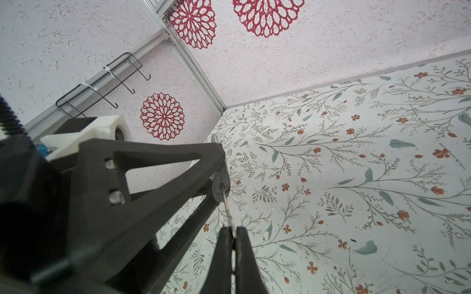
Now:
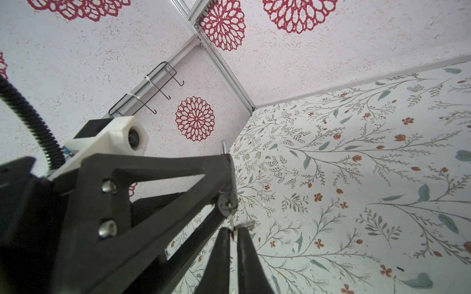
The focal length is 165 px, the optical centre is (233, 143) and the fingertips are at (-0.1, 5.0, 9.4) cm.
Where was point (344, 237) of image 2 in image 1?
[308, 220]
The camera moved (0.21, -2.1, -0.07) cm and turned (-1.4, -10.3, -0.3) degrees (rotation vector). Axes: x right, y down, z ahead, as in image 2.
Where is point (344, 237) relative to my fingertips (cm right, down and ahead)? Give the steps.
Match in image 1: (308, 220)
Lens distortion: small
Without the rotation = (308, 220) rotated by (1.4, 10.3, 0.3) degrees = (346, 224)
Shift in y = 224 - 237 = -13 px
Pixels from centre = 224 - 143 = 81 px
Depth = (focal length · move down - pixels from centre · move ahead) / shift = (165 · (-2.1) - 81 · (-0.07)) / (-13) = (-346.5 - (-5.67)) / (-13) = -340.83 / (-13) = 26.2 cm
Right of the camera ≈ 17.6 cm
Down from the camera ≈ 14.1 cm
Offset = (right, down, depth) - fingertips = (17.6, 14.1, 26.2) - (-0.1, 5.0, 9.4) = (17.7, 9.1, 16.8) cm
Is that point where the fingertips would close? no
